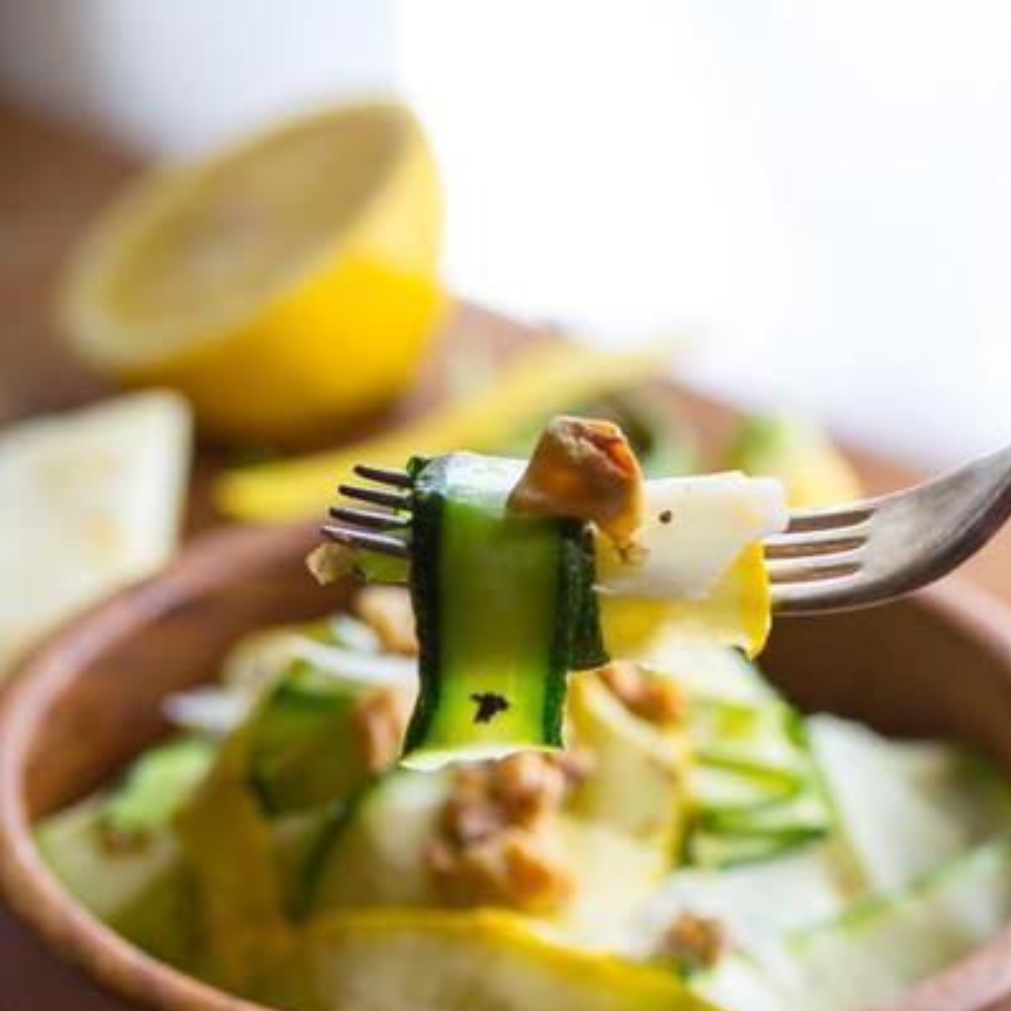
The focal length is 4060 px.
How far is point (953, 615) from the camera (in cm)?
60.3
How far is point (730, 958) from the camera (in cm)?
54.0
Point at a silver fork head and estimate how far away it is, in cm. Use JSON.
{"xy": [819, 557], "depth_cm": 48.2}
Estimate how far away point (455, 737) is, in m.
0.451
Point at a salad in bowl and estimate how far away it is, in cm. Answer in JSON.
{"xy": [549, 786], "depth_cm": 55.9}
